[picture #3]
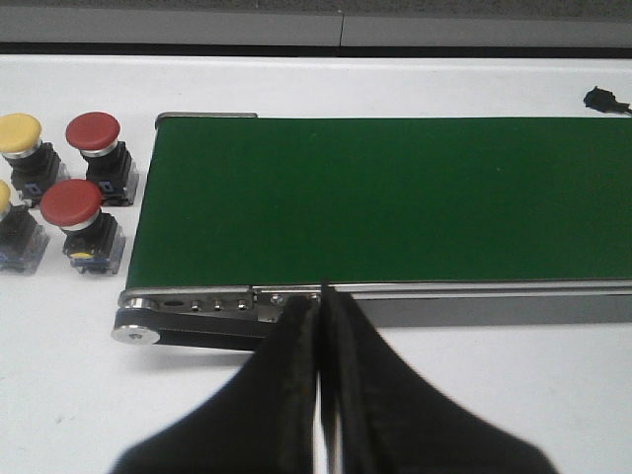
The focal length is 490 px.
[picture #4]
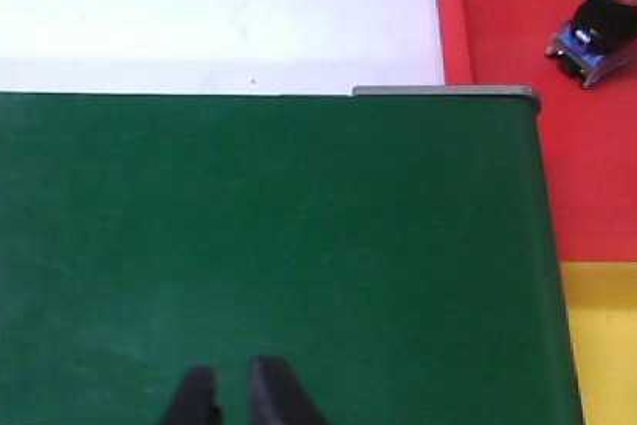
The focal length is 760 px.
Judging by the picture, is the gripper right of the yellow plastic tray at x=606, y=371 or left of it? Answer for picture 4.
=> left
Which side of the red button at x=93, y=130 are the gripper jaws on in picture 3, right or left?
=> right
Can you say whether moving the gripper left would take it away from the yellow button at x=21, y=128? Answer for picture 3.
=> No
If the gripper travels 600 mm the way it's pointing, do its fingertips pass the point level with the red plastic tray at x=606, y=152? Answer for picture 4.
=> Yes
